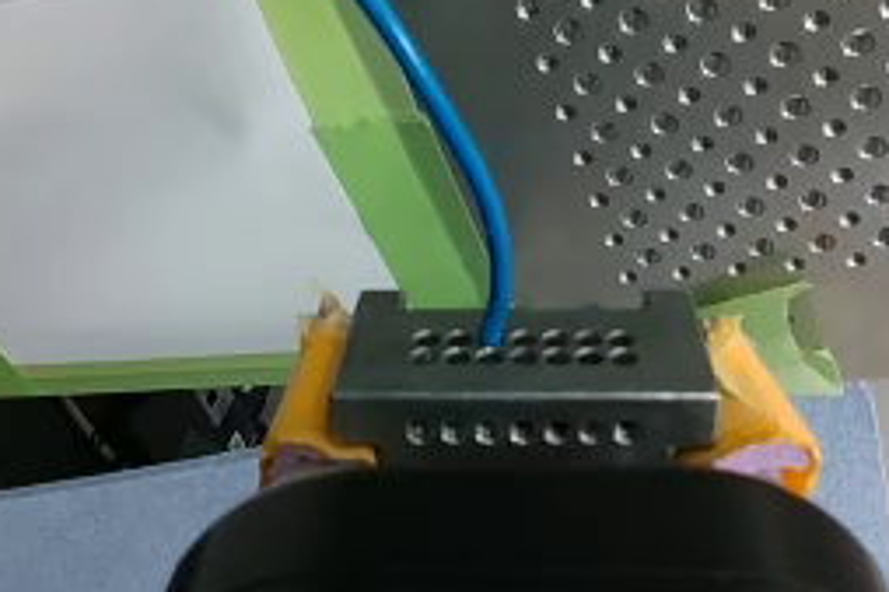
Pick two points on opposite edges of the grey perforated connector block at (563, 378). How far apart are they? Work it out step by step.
True span ≈ 3.9 cm
Edges: (341, 378), (712, 378)
Span in the image = 712 − 341 = 371 px
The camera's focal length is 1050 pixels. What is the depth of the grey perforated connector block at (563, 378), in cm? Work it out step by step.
Distance from the camera = focal length × true span ÷ span in the image = 1050 × 3.9 ÷ 371 = 11.0 cm
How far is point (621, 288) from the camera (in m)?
0.397
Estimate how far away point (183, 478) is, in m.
0.480
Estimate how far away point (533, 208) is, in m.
0.376
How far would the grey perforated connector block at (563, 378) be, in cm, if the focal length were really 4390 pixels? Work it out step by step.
Distance from the camera = focal length × true span ÷ span in the image = 4390 × 3.9 ÷ 371 = 46.1 cm
